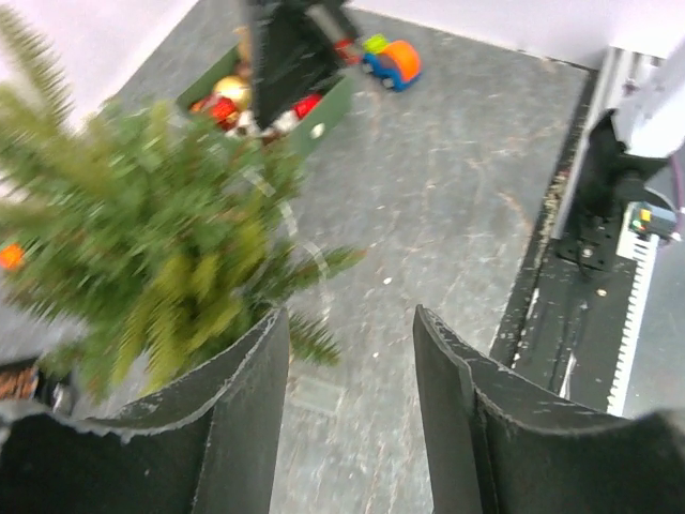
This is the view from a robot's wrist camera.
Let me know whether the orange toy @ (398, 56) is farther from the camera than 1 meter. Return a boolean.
false
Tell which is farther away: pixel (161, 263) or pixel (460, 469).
pixel (161, 263)
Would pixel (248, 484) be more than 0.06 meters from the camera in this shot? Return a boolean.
true
